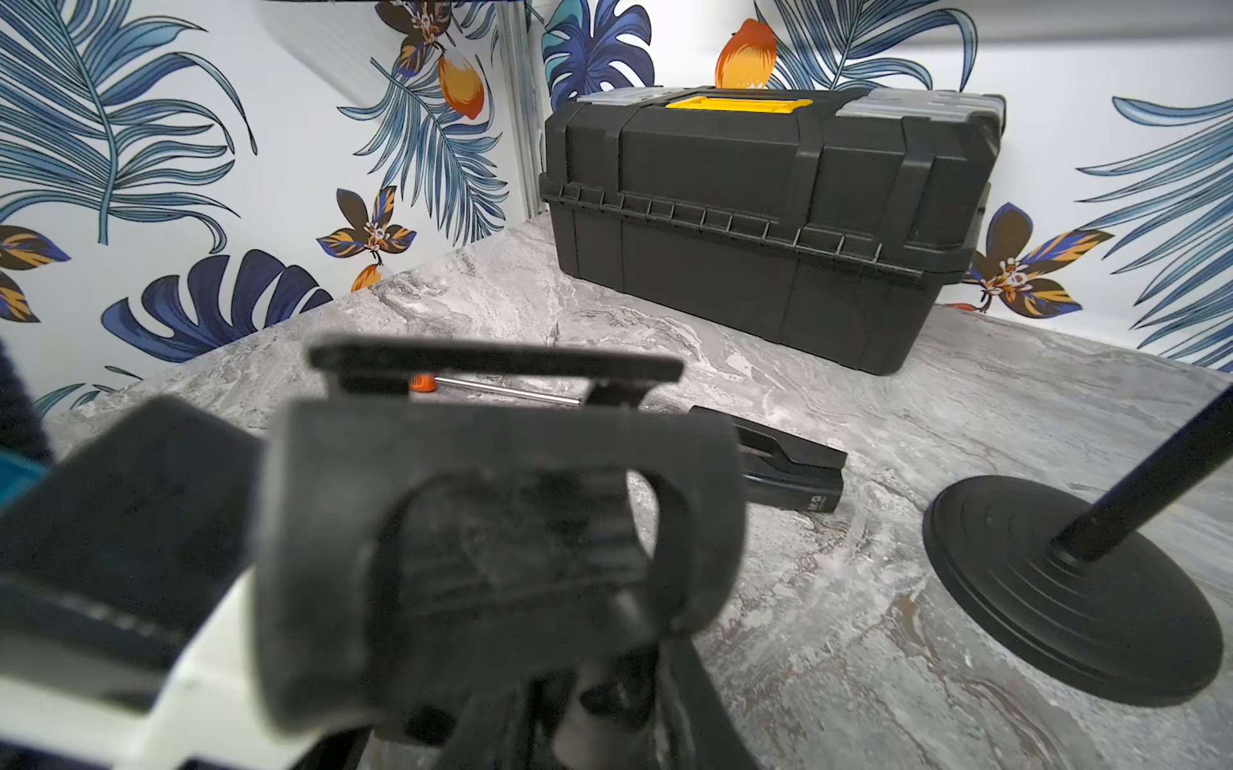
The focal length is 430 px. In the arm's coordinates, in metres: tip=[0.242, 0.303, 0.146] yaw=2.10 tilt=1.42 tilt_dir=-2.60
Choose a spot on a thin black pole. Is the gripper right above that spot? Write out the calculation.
Thin black pole: at (1098, 533)
Spot straight below the gripper: (600, 622)
Offset right in the image ≈ 0.241 m
Offset up in the image ≈ 0.086 m
Image right, in the arm's axes = (cos(yaw), sin(yaw)) = (cos(2.10), sin(2.10)) = (-0.505, 0.863)
Image up, in the arm's axes = (-sin(yaw), cos(yaw)) = (-0.863, -0.505)
Move = offset right × image right + offset up × image up = 0.241 × (-0.505, 0.863) + 0.086 × (-0.863, -0.505) = (-0.196, 0.165) m
Target = tip + move = (0.242, 0.303) + (-0.196, 0.165) = (0.046, 0.468) m
Distance to move = √((-0.196)² + 0.165²) = 0.256 m
Lined up (within 0.02 m)? 0.256 ≥ 0.02, so no
